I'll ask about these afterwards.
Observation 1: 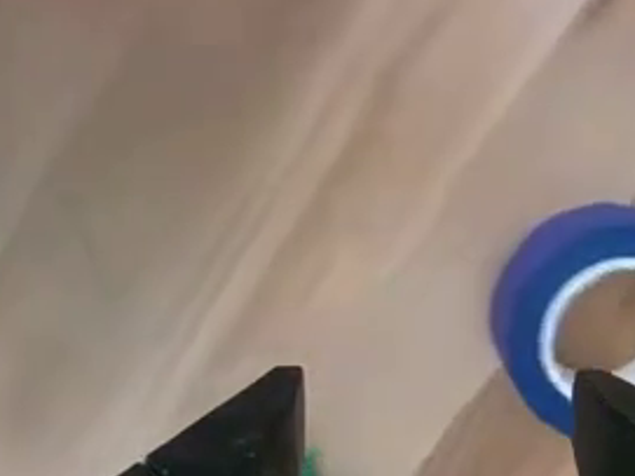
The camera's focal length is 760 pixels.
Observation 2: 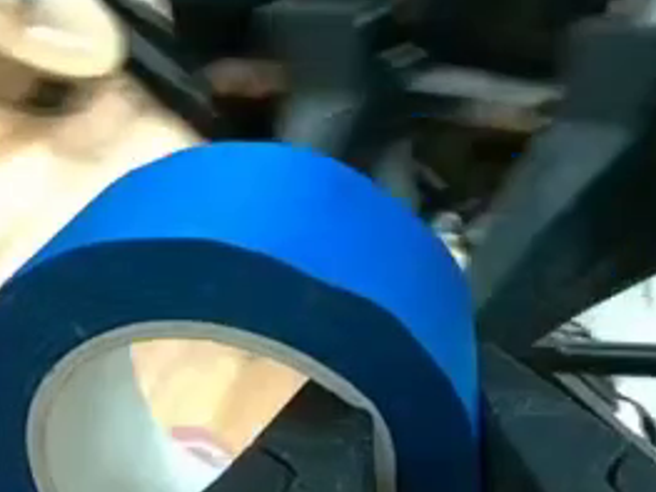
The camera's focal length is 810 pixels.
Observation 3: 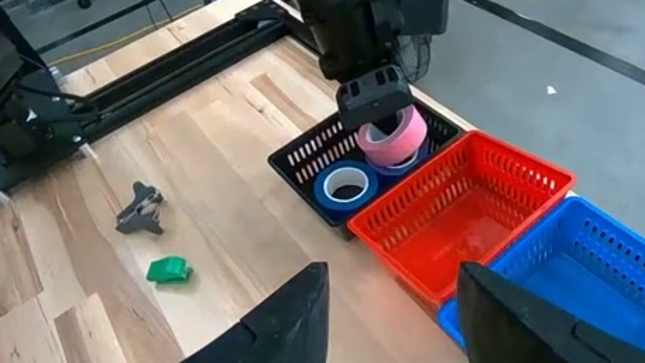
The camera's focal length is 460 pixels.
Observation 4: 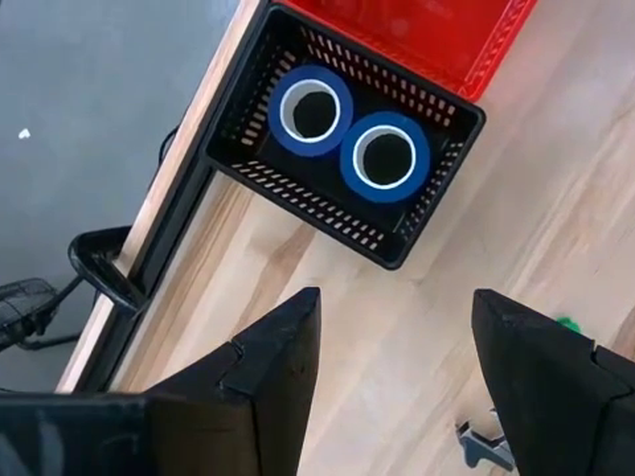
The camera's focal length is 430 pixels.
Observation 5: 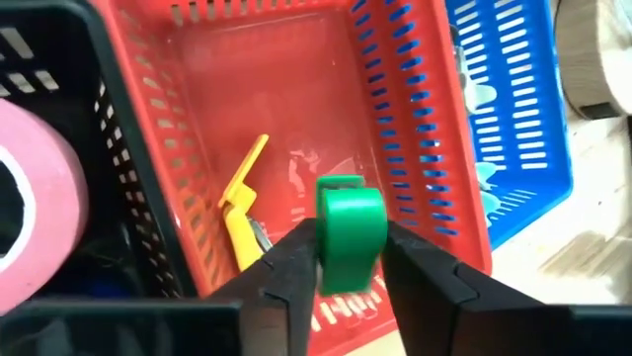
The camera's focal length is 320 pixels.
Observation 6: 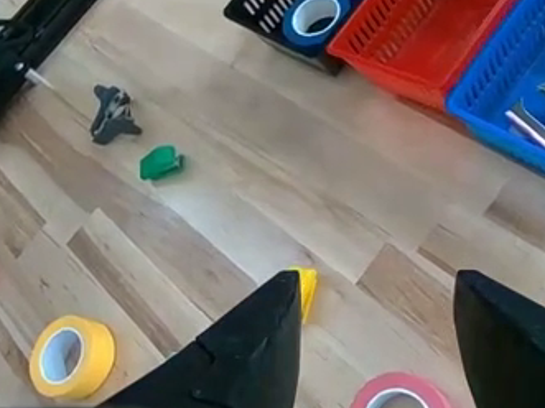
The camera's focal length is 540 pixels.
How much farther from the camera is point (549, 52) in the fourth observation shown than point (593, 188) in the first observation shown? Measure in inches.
2.9 inches.

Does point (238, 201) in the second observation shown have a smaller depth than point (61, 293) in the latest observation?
Yes.

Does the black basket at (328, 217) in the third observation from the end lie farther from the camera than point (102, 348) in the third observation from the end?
No.

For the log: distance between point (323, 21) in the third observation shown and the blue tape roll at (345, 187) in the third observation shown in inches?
6.4 inches.

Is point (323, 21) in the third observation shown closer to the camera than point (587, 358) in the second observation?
Yes.

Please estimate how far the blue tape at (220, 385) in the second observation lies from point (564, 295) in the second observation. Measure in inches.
13.3 inches.

